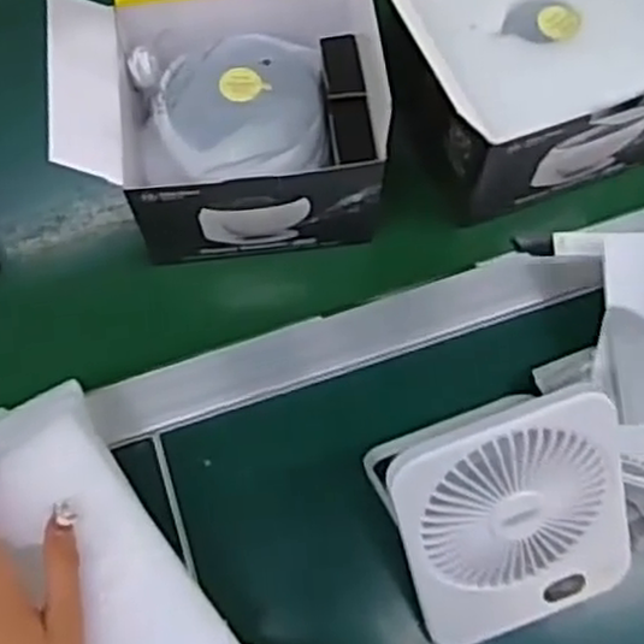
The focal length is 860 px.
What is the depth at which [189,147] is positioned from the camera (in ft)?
1.825

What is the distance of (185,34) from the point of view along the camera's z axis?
60.4cm

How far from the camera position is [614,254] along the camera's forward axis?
0.582 m

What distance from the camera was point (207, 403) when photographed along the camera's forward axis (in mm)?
645

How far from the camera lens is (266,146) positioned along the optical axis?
540 millimetres

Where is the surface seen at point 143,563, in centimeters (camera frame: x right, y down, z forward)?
(-9.9, 13.0, 48.4)

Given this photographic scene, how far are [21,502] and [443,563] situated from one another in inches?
9.51

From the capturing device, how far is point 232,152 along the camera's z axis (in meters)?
0.537

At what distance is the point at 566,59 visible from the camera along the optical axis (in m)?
0.565

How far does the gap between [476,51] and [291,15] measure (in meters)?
0.136

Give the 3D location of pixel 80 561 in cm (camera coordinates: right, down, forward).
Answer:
(-13.2, 12.8, 47.5)

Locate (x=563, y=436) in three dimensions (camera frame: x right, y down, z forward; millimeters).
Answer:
(130, 60, 506)

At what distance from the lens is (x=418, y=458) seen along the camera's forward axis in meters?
0.491

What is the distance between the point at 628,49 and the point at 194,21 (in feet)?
0.968

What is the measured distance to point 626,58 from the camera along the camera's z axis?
56.3 centimetres

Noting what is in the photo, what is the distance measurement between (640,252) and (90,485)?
1.211ft

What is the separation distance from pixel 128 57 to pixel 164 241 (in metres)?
0.138
